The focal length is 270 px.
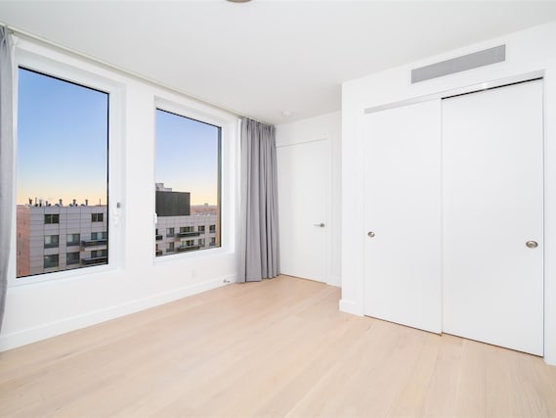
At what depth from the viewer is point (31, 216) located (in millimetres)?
2364

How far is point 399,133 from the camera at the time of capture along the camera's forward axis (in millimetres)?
2691

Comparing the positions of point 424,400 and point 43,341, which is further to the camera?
point 43,341

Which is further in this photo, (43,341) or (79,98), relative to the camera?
(79,98)

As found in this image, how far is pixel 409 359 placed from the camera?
2056 millimetres

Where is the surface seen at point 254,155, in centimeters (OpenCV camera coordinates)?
(-36, -82, 416)

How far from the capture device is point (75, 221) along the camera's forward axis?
2621mm

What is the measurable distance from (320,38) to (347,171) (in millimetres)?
1303

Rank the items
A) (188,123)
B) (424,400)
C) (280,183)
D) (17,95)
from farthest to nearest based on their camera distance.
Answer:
(280,183) > (188,123) > (17,95) > (424,400)

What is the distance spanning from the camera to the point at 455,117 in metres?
2.45

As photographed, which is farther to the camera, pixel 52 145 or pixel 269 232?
pixel 269 232

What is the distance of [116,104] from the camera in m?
2.86

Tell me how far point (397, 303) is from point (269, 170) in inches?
103

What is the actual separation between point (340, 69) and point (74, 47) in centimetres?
240

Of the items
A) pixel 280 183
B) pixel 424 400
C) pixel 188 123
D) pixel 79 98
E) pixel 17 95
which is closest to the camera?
pixel 424 400

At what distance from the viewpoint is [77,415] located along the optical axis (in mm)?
1468

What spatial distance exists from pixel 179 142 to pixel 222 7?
206 cm

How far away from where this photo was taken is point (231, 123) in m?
4.20

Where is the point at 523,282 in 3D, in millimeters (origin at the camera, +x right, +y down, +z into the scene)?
(1909, 572, 2158)

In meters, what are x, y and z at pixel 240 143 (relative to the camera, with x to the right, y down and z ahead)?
(-0.56, -0.97, 4.05)

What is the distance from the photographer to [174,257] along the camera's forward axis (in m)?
3.42

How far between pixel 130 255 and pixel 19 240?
0.89m

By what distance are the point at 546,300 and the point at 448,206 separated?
0.93m
